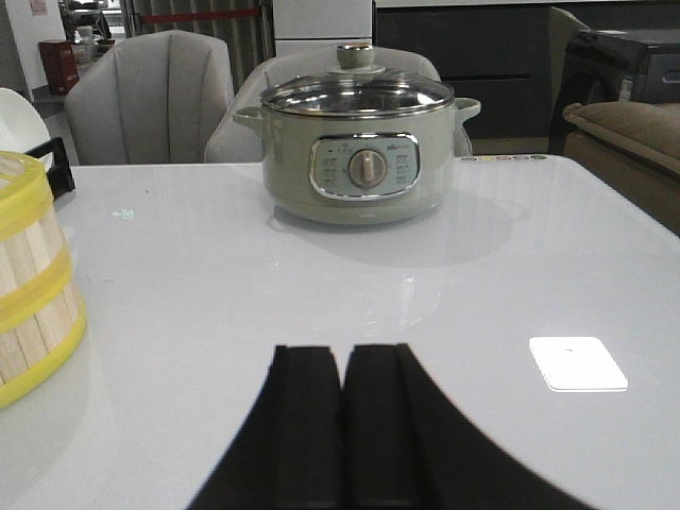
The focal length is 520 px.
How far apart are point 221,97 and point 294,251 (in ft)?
2.986

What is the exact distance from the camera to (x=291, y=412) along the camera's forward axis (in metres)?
0.093

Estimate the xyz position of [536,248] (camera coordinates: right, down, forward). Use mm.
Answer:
(217, 6, 572)

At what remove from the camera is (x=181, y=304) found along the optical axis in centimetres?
48.8

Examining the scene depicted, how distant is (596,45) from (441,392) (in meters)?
2.190

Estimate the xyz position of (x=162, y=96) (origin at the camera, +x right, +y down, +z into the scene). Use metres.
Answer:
(-0.499, -0.419, 1.503)

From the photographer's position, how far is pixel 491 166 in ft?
2.733

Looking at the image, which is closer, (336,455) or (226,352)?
(336,455)

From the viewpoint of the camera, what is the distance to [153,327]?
45.5 centimetres

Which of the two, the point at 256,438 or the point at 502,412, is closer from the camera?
the point at 256,438

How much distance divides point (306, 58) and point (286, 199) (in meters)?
0.503

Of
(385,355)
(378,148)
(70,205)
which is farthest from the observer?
(70,205)

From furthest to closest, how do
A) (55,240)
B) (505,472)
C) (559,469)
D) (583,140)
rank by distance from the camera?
(583,140), (55,240), (559,469), (505,472)

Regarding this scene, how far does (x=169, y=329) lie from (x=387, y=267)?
0.220m

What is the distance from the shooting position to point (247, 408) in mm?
364

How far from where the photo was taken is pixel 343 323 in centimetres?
44.6

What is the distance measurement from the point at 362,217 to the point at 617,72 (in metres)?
1.541

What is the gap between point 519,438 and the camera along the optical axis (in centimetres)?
32.3

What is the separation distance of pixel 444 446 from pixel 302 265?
47.1 centimetres

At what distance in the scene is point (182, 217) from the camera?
676 mm

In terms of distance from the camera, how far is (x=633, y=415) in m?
0.341

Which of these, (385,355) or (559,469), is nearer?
(385,355)

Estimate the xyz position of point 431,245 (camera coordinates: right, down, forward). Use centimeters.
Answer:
(10.6, 0.4, 58.3)
